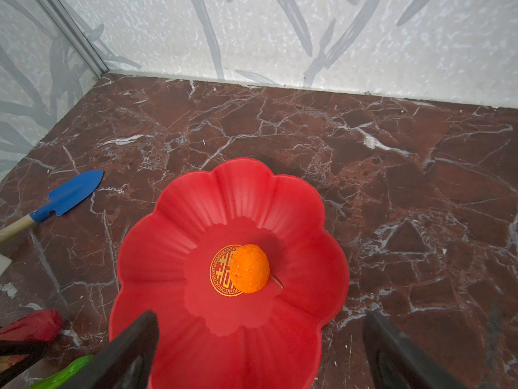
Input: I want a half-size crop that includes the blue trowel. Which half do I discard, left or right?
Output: right
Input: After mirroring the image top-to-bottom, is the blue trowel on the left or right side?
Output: left
